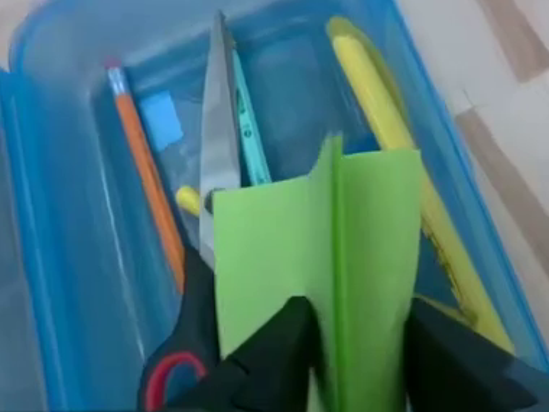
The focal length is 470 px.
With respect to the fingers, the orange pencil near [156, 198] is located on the left.
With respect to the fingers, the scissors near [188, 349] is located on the left.
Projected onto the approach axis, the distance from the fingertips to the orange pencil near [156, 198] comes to 9 cm.
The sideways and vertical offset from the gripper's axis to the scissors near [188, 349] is 5 cm to the left and 3 cm down.
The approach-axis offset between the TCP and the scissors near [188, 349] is 4 cm.
